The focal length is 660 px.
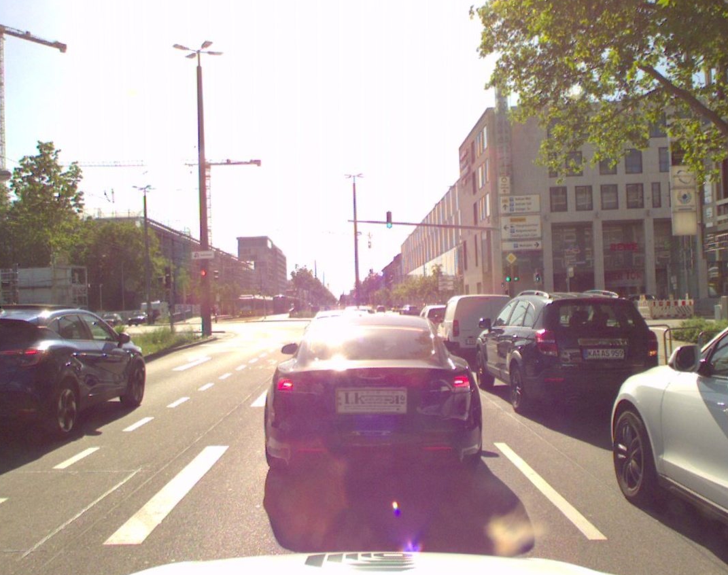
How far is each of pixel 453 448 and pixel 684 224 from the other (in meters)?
27.8

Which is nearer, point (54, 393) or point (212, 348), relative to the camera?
point (54, 393)

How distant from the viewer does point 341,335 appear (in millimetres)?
5956

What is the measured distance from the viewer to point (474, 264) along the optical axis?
77867 mm

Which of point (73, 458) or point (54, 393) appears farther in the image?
point (54, 393)

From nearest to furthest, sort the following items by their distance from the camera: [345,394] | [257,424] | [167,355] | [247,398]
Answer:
[345,394] < [257,424] < [247,398] < [167,355]

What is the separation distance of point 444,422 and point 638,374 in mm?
1564

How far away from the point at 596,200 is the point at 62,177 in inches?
2313

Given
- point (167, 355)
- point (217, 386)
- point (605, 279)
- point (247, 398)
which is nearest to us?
point (247, 398)

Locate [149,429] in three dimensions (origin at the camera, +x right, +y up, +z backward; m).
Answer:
(-2.68, -1.76, -8.13)

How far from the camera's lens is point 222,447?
715 centimetres

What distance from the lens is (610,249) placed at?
232 ft

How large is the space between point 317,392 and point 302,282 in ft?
227

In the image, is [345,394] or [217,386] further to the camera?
[217,386]

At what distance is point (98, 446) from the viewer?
7.18m

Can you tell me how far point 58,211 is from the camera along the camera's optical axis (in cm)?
1779

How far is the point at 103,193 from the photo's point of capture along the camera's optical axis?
32930mm

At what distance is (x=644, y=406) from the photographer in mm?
4852

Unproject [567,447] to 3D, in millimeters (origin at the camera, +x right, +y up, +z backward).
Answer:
(2149, -1685, -7019)

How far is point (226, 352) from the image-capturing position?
71.2 feet

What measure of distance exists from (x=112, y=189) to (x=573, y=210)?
48399 millimetres

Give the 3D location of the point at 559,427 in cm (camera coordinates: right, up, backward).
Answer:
(238, -170, -812)

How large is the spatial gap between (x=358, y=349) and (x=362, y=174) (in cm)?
6127
